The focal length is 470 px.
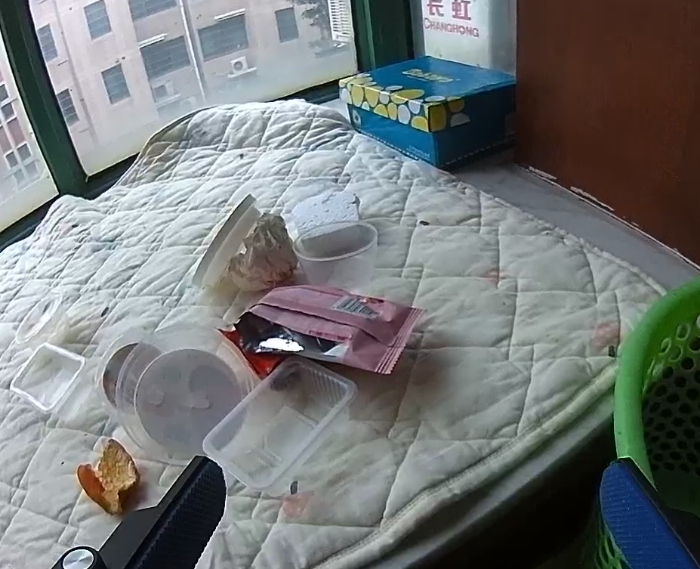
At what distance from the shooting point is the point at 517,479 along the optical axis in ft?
0.786

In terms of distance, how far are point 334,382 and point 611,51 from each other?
364 millimetres

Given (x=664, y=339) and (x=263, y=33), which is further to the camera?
(x=263, y=33)

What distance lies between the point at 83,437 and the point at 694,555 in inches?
15.32

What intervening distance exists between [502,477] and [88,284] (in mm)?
489

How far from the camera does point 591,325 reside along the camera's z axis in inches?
11.80

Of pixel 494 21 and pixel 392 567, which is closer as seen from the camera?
pixel 392 567

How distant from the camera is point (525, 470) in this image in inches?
9.55

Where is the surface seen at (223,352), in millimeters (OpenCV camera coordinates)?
(-100, 51, 352)

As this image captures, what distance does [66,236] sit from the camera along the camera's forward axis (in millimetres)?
589

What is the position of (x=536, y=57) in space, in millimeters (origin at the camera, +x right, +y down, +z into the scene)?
(184, -242, 416)

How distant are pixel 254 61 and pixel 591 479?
2.744 feet

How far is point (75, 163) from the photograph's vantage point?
0.700 metres

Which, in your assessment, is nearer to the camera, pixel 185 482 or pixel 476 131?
pixel 185 482

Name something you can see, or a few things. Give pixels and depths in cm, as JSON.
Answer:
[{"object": "brown wooden panel", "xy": [667, 31], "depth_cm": 26.9}]

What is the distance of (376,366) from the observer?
0.870ft

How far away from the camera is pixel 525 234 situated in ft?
1.320

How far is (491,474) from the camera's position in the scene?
0.788ft
